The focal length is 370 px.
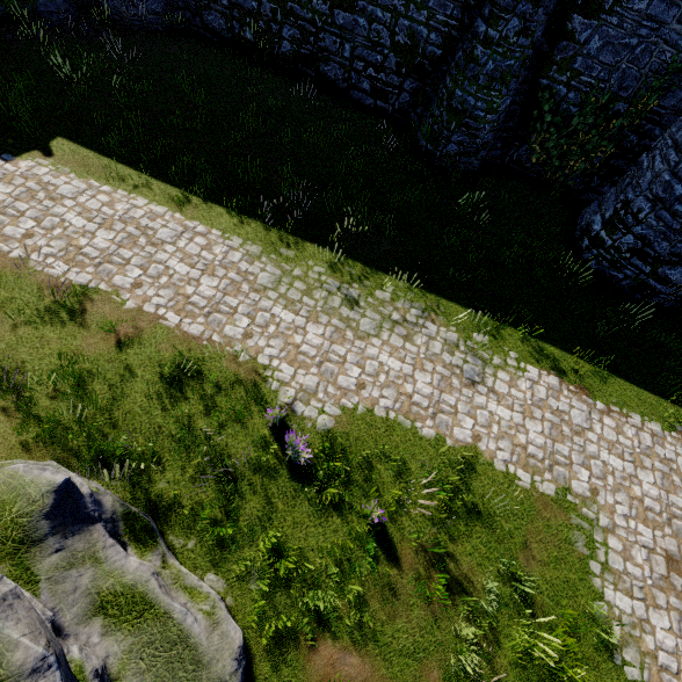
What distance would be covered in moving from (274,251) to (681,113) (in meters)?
13.5

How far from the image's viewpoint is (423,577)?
6712 mm

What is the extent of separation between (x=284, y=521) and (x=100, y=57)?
52.2 feet

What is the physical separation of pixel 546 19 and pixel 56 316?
14966 mm

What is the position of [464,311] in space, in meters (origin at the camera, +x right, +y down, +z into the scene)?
(3.33, -0.81, 10.01)

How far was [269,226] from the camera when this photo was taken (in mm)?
10139

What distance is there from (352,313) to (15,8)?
15.4 m

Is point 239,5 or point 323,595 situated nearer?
point 323,595

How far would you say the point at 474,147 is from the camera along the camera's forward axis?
1278 cm

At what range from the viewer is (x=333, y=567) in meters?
6.36

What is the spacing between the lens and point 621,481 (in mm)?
8468

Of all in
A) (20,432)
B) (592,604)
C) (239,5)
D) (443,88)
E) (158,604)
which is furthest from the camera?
(239,5)

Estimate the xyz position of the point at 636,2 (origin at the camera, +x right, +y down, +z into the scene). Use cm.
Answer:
(815, -935, 1000)

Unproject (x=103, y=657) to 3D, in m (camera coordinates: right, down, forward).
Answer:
(-2.68, 3.56, 4.29)

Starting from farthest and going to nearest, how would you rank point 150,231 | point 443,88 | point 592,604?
1. point 443,88
2. point 150,231
3. point 592,604

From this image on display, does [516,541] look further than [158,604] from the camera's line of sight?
Yes

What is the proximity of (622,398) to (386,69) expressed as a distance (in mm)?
13297

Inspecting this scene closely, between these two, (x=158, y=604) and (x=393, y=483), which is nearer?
(x=158, y=604)

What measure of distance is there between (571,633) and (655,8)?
15261 mm

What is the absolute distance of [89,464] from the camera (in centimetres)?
627

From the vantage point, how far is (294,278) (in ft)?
30.8

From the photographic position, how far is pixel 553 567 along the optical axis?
7258mm

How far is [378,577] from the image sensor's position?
20.5 ft
